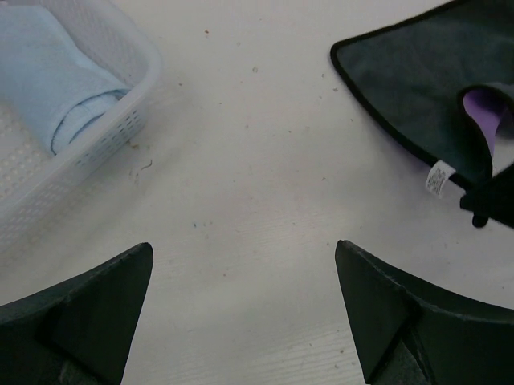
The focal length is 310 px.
The approach depth from the fingertips to the light blue towel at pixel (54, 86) is about 0.196 m.
To be level with the white basket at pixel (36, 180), the gripper must still advance 0.094 m.
The left/right displacement of the light blue towel relative to the tool tip is 0.190 m left.
